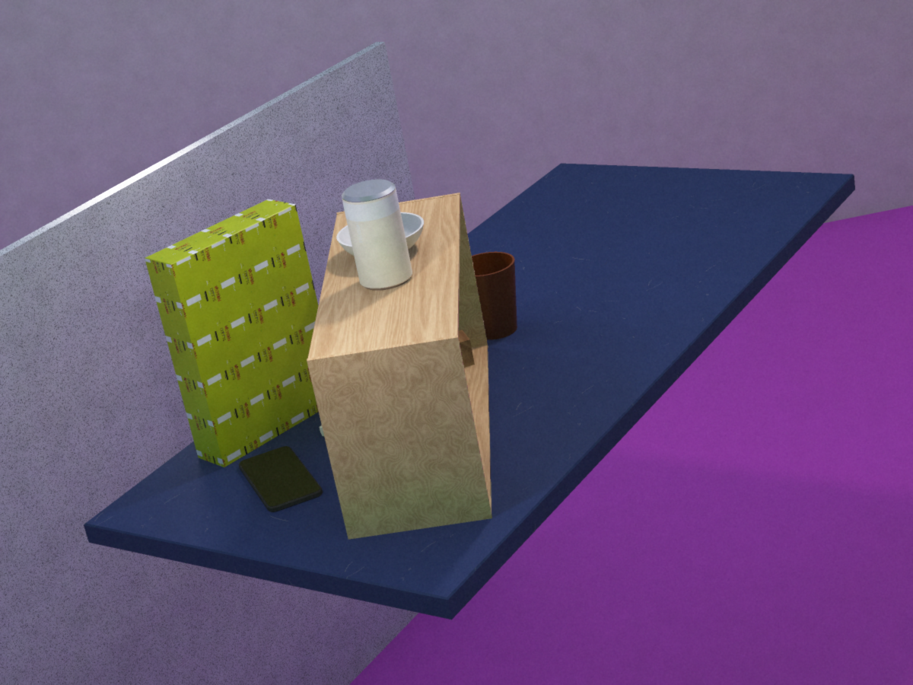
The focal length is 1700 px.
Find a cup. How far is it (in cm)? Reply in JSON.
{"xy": [497, 292], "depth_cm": 241.2}
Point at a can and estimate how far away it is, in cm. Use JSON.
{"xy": [376, 234], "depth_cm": 203.0}
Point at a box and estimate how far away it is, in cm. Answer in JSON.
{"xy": [240, 328], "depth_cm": 220.9}
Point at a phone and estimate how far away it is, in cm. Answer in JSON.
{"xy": [280, 479], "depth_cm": 216.0}
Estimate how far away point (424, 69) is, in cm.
465.5
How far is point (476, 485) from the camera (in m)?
1.98
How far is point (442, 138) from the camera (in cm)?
474.0
